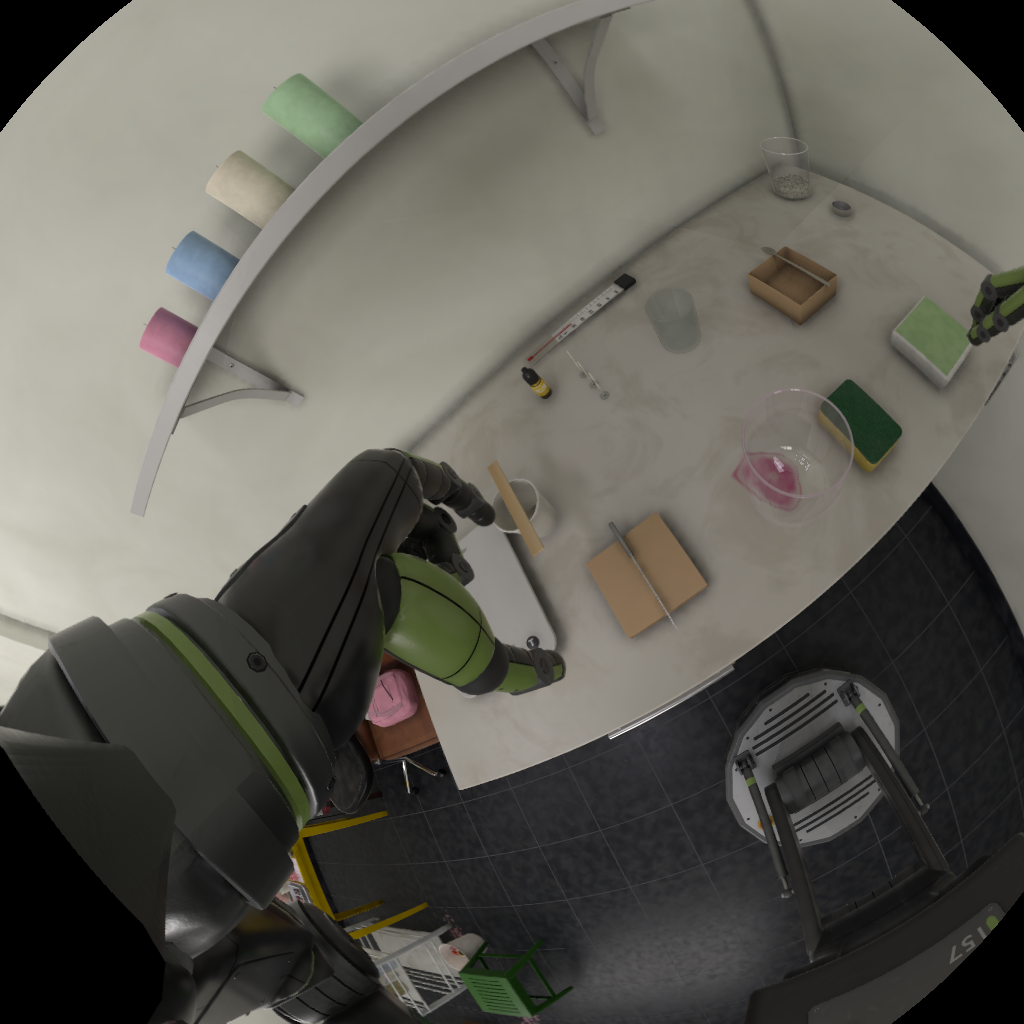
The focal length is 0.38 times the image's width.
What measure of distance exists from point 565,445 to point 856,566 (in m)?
1.11

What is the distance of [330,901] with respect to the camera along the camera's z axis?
1520 mm

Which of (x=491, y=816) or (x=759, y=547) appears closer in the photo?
(x=759, y=547)

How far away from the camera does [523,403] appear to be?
62.0 cm

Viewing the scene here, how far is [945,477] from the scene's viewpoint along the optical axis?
62.0 centimetres

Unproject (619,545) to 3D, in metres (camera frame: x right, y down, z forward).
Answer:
(0.127, 0.040, 0.441)

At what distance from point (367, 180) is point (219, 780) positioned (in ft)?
1.93

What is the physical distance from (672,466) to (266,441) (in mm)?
661

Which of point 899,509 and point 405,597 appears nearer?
point 405,597

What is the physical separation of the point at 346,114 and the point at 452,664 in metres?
0.46

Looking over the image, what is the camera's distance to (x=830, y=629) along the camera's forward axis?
0.88 m

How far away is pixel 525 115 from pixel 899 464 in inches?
25.98

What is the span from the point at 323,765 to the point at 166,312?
20.08 inches

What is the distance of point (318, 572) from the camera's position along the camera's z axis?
2.98 inches

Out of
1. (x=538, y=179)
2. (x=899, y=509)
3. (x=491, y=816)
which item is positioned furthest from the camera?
(x=491, y=816)

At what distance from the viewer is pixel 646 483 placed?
0.46m

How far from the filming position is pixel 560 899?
97.9 cm

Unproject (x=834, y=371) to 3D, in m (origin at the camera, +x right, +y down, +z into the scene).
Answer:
(0.413, -0.180, 0.346)

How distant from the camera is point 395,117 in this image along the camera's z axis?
169mm

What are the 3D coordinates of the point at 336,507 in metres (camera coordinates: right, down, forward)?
(-0.048, -0.001, 0.097)

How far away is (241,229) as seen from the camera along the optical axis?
318 mm

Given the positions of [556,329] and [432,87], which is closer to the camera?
[432,87]

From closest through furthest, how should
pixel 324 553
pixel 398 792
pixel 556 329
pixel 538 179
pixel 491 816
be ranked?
pixel 324 553 < pixel 538 179 < pixel 556 329 < pixel 491 816 < pixel 398 792
